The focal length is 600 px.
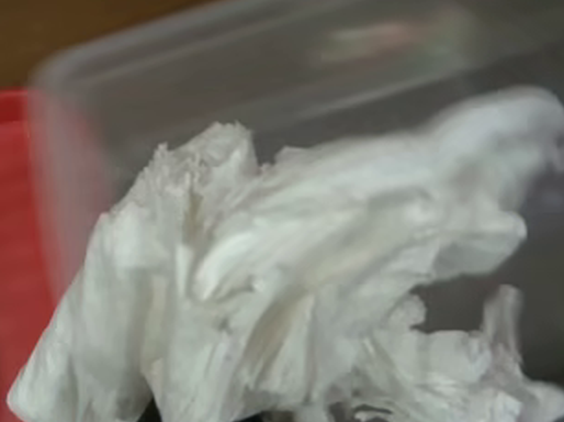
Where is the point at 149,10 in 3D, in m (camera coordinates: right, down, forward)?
(-0.082, -0.124, 0.357)

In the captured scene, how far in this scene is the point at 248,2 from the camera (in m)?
0.246

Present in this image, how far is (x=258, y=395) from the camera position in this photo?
73 millimetres

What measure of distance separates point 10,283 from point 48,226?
3.6cm

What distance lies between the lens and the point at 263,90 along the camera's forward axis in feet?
0.996

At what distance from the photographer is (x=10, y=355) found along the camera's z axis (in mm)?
288

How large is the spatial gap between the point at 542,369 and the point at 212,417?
0.262m

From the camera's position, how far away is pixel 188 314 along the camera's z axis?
0.230 ft

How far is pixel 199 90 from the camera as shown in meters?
0.282

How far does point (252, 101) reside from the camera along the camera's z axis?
0.310 metres

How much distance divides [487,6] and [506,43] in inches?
1.78

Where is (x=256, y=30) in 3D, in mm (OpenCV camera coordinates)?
(-11, -76, 251)

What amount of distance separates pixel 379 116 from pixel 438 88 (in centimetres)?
3.6

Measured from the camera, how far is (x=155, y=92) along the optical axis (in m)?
0.269

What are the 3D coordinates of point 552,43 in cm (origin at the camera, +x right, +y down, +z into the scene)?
(14.5, -9.2, 34.5)

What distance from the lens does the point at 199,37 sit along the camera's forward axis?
0.798ft
